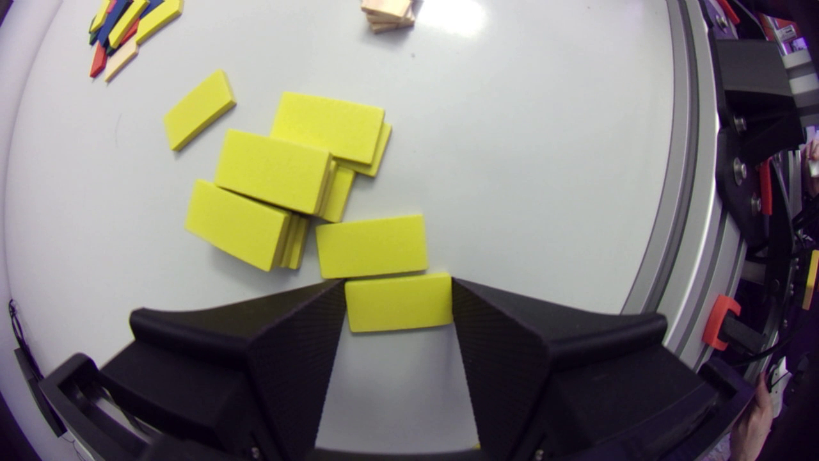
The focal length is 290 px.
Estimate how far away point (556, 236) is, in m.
0.113
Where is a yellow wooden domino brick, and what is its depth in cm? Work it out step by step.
Pixel: (373, 247)
Edge pixels: (318, 253), (424, 241)
Apparent size = sqrt((424 - 318)^2 + (253 - 241)^2) = 107 px
True size ≈ 4.1 cm
Distance = focal length * true size / apparent size = 290 * 4.1 / 107 = 11.1 cm
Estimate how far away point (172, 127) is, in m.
0.109
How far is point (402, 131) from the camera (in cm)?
11.3
